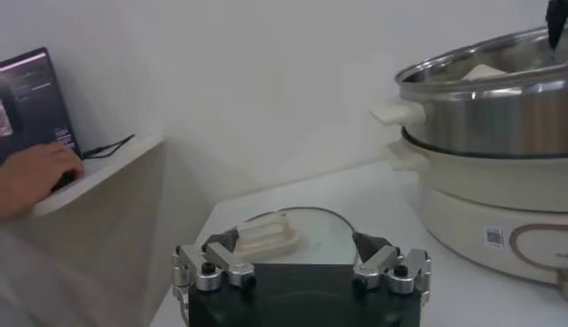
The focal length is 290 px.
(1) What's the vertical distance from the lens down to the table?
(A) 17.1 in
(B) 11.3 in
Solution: B
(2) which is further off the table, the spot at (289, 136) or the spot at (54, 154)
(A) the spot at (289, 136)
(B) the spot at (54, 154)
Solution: B
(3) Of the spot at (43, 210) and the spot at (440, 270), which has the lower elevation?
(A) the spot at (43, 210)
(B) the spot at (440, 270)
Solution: B
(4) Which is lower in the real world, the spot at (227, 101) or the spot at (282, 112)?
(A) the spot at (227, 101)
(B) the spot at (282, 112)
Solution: B
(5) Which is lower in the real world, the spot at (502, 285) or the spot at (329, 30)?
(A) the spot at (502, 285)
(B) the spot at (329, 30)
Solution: A
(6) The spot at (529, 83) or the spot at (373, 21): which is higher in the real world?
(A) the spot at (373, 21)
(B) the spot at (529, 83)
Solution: A
